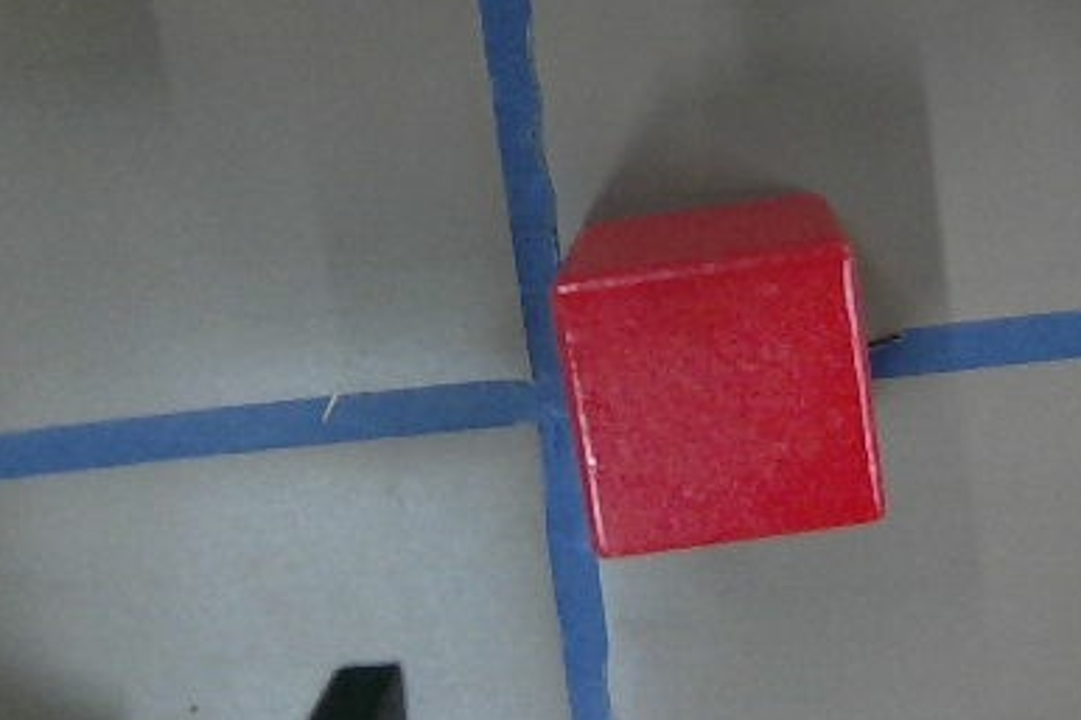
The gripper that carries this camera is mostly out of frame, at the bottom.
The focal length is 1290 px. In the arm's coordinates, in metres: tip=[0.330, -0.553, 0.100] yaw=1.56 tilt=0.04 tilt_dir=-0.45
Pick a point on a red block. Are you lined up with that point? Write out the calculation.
Red block: pixel (712, 340)
Spot straight below the gripper: (778, 530)
Gap right in the picture ≈ -0.009 m
Gap up in the picture ≈ 0.032 m
Picture right, in the arm's axes = (cos(yaw), sin(yaw)) = (cos(1.56), sin(1.56)) = (0.011, 1.000)
Picture up, in the arm's axes = (-sin(yaw), cos(yaw)) = (-1.000, 0.011)
Move = gap right · picture right + gap up · picture up = -0.009 · (0.011, 1.000) + 0.032 · (-1.000, 0.011) = (-0.032, -0.009) m
Goal = tip + move = (0.330, -0.553) + (-0.032, -0.009) = (0.298, -0.562) m
Length of the move = √((-0.032)² + (-0.009)²) = 0.033 m
Lined up (within 0.02 m)? 0.033 ≥ 0.02, so no
